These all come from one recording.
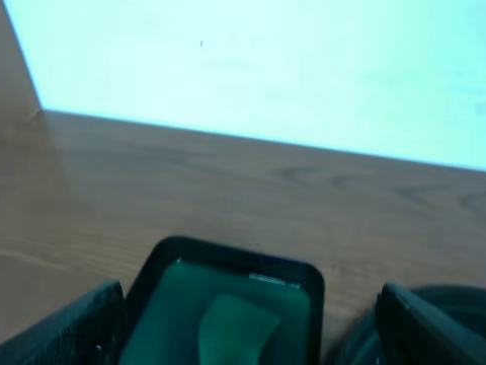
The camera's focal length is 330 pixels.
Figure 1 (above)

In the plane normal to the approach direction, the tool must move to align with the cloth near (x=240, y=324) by 10 mm left and 184 mm down.
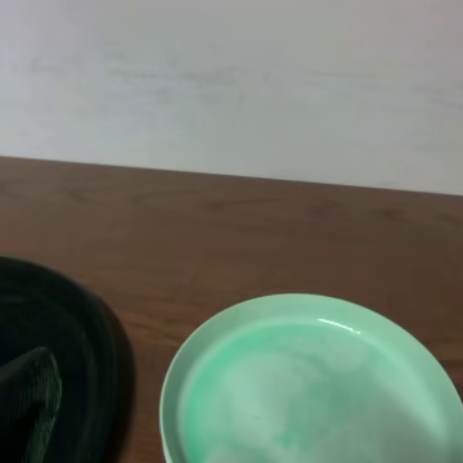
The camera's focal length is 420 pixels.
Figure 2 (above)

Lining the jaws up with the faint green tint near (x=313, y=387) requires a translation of 39 mm right and 153 mm down.
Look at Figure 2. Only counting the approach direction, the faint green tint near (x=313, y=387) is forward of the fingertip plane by 151 mm.
